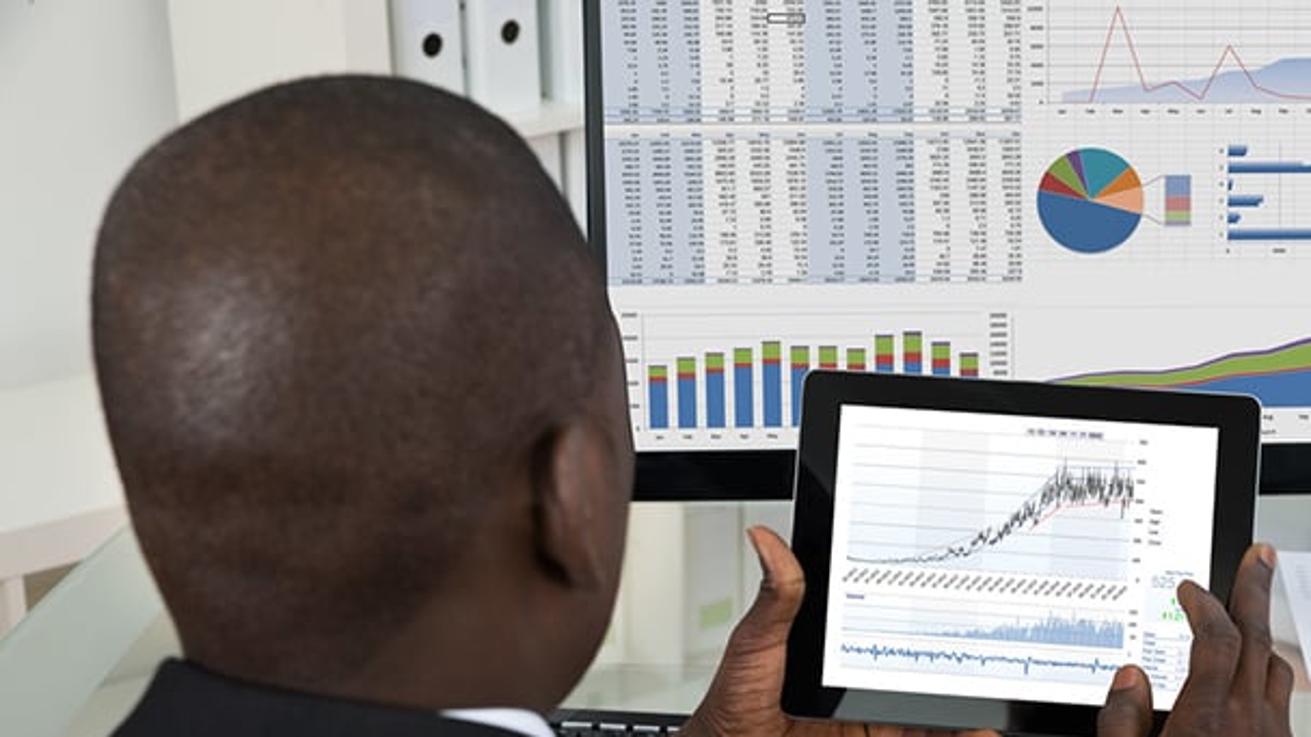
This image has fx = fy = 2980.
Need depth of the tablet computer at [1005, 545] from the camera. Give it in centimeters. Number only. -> 156
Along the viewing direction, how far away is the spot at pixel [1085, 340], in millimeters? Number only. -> 1676
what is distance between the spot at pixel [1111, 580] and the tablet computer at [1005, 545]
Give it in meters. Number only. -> 0.06
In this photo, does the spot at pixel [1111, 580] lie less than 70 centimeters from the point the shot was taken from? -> no
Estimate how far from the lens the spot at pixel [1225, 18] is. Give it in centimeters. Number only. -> 166
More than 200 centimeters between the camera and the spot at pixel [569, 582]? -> no
